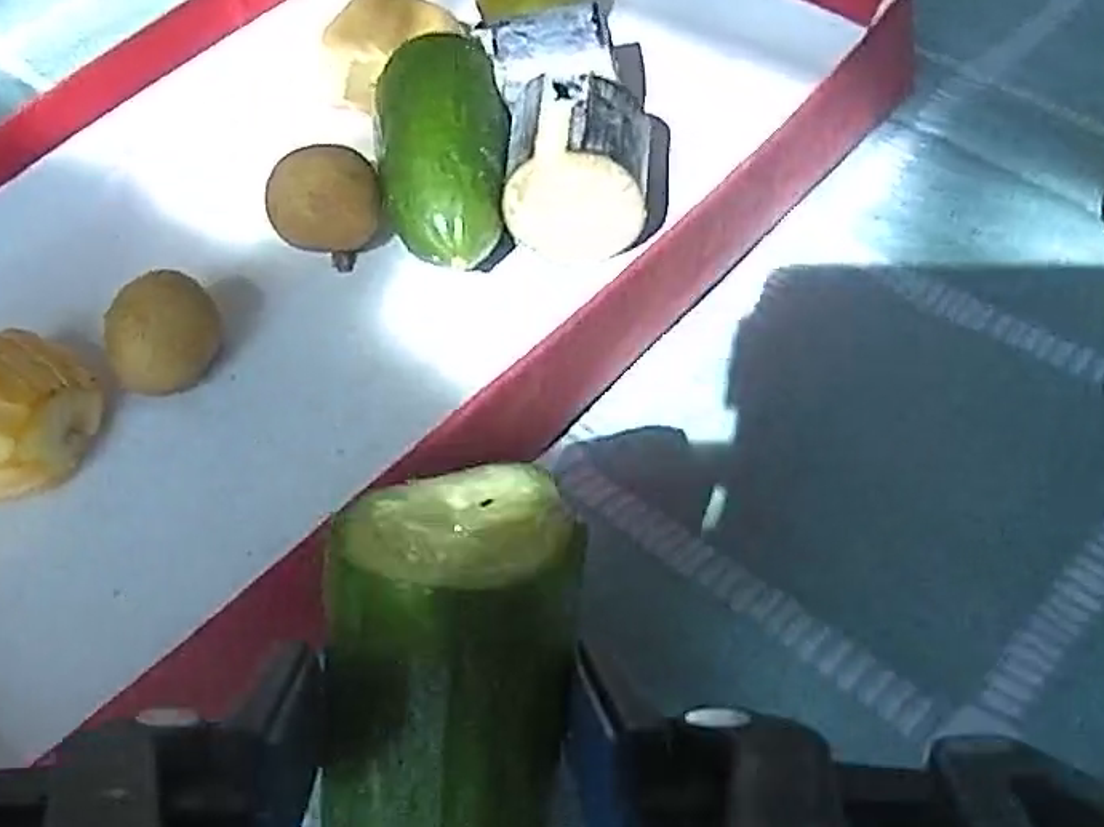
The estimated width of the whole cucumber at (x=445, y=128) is 1.2 inches.
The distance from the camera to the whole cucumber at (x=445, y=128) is 11.0 inches.
